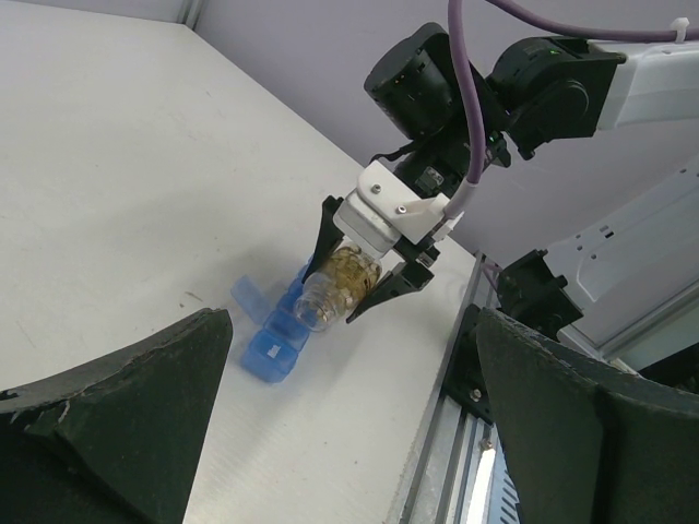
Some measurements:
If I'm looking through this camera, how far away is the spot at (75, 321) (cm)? The spot at (75, 321) sits about 29.7 cm away.
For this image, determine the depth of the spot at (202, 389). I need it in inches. Roughly 4.9 in.
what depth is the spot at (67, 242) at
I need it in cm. It's 33.6 cm away.
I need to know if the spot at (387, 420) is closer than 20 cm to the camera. No.
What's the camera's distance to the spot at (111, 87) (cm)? 52.3 cm from the camera.
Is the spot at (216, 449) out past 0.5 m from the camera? No.
